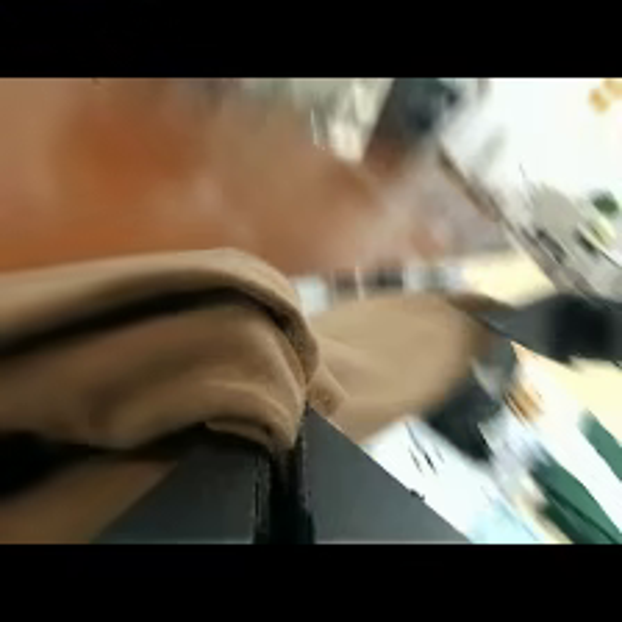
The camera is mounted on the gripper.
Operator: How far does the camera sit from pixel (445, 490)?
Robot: 1099 mm
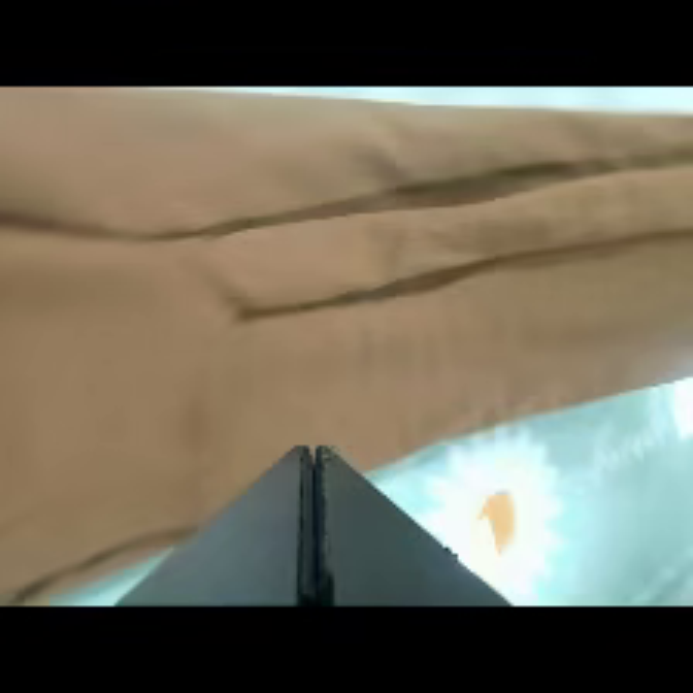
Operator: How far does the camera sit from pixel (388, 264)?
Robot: 378 mm
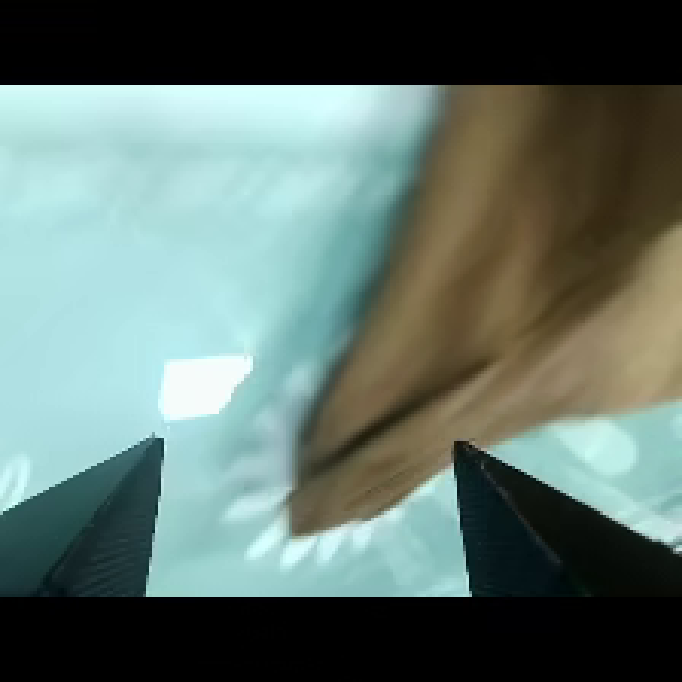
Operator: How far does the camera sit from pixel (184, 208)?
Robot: 199 mm
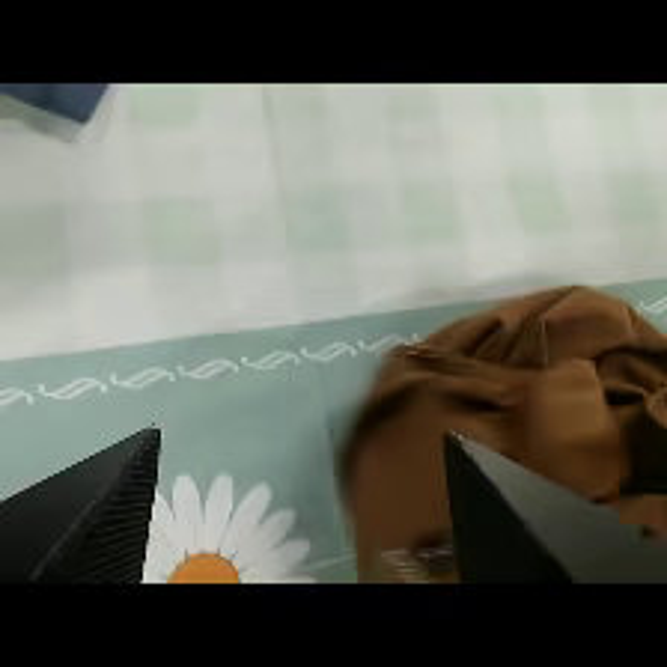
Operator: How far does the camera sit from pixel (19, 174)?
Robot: 359 mm
